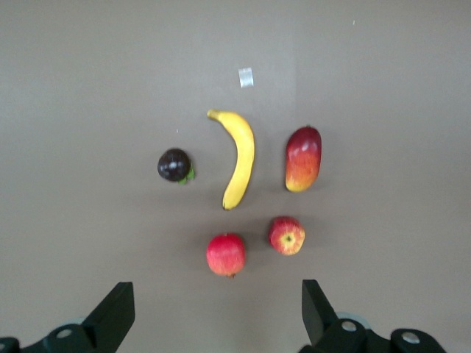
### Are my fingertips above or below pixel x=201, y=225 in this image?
below

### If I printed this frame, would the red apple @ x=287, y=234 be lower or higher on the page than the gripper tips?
higher

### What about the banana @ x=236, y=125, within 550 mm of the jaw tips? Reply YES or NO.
YES

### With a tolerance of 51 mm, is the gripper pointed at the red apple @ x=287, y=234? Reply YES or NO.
NO

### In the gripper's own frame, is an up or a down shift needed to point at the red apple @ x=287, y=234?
down

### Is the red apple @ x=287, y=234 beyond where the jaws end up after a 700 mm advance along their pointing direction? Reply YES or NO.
NO

